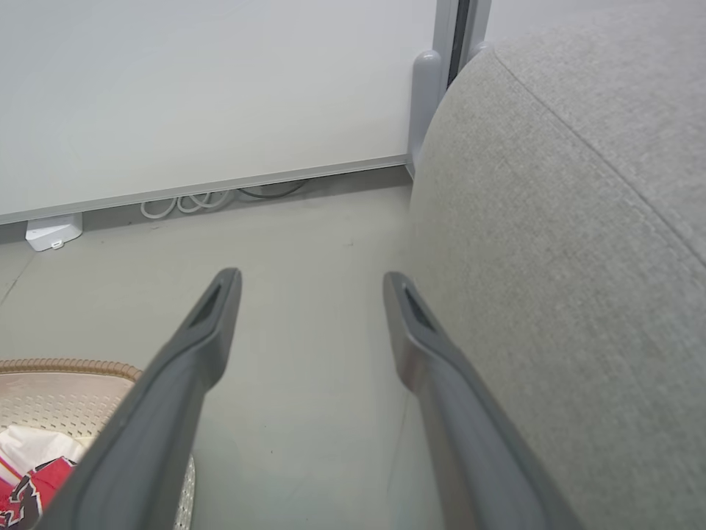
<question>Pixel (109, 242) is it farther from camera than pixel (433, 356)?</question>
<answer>yes</answer>
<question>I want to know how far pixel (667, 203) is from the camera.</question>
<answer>135mm</answer>
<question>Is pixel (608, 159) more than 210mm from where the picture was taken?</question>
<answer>no</answer>
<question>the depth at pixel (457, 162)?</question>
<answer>254mm</answer>
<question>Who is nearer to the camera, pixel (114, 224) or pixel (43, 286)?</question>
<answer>pixel (43, 286)</answer>
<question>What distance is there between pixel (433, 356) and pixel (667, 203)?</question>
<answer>118mm</answer>
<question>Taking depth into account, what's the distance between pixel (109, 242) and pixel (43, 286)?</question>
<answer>130mm</answer>
